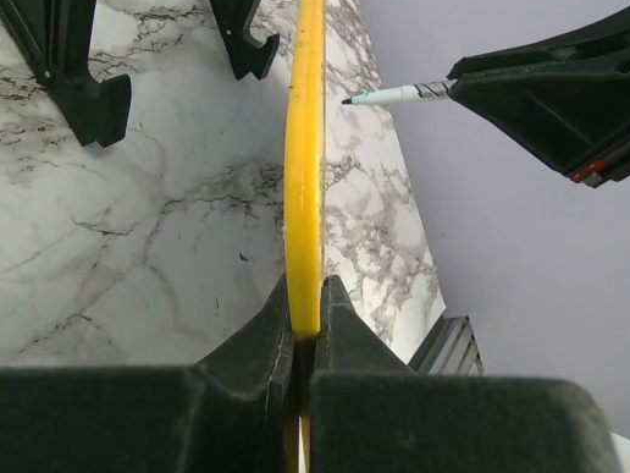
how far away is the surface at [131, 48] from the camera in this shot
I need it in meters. 0.251m or so.
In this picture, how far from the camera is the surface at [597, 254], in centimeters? Depth: 58.5cm.
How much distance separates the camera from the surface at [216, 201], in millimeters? 283mm, roughly.
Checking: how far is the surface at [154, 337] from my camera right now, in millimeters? Depth: 225mm.
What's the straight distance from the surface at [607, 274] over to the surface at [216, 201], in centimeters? Just about 52.7cm.
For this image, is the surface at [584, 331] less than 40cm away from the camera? no
